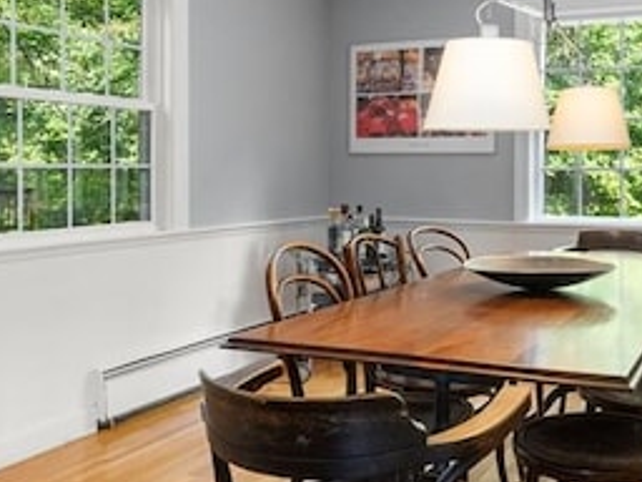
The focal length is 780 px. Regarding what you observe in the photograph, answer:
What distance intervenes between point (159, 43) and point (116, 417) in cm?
181

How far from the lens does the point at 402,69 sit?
506 centimetres

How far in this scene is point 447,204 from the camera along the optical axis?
4.96m

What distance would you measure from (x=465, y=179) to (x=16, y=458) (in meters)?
2.80

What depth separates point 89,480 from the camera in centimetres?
327

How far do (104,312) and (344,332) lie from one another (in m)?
2.16

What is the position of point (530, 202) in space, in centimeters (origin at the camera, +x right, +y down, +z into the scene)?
(129, -24, 467)

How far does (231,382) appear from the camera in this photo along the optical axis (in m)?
1.82

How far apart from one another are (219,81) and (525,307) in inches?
107

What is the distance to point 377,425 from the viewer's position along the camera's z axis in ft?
4.16

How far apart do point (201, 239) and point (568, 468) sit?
9.26 feet

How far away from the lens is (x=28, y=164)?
143 inches

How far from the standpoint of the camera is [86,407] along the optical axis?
3.79 meters

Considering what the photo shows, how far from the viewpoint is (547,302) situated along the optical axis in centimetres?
226

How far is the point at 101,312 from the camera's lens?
3853 mm

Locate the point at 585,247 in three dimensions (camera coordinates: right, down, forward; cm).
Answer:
(126, 3, 359)

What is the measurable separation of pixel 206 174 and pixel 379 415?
10.7 ft

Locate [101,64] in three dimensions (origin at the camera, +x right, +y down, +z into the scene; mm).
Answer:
(-1012, -854, 3939)
